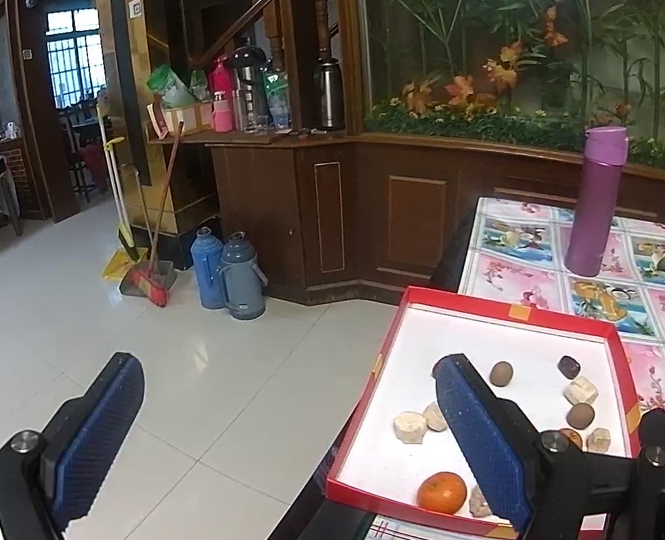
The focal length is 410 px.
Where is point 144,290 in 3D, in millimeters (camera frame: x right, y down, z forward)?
(-932, 113, 1864)

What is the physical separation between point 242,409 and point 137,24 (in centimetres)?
177.7

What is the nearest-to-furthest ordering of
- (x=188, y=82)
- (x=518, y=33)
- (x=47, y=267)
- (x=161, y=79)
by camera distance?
1. (x=518, y=33)
2. (x=161, y=79)
3. (x=188, y=82)
4. (x=47, y=267)

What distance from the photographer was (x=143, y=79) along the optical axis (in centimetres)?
164.7

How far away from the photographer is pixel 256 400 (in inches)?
51.91

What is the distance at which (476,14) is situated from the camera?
114.4 cm

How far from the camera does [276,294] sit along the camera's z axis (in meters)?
1.828

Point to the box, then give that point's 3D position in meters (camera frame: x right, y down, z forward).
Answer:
(504, 314), at (0.192, 0.051, 0.421)

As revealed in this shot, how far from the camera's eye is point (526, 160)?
1251 millimetres

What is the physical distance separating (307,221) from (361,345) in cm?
53.2

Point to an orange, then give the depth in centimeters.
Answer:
[442, 491], 23.4 centimeters

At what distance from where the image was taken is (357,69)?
1378 millimetres

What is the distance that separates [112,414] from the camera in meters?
0.086

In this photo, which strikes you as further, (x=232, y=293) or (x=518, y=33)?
(x=232, y=293)

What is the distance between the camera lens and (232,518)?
91.7 cm

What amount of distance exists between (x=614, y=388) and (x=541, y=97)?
122.5 cm

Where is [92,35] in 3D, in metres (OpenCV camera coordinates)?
(-3.238, -3.213, 4.156)

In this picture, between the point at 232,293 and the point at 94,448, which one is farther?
the point at 232,293

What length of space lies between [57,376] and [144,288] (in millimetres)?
650
